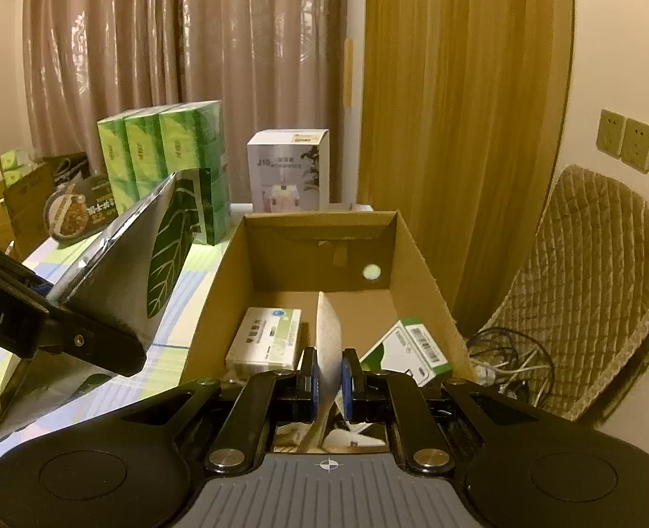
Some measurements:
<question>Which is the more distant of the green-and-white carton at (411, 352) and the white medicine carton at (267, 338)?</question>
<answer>the white medicine carton</answer>
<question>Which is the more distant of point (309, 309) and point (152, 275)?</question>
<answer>point (309, 309)</answer>
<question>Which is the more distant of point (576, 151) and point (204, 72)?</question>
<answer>point (204, 72)</answer>
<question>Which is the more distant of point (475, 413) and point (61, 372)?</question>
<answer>point (61, 372)</answer>
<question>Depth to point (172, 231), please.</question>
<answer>approximately 6.0 inches</answer>
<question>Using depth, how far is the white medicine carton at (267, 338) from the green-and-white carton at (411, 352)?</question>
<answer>approximately 7.1 inches</answer>
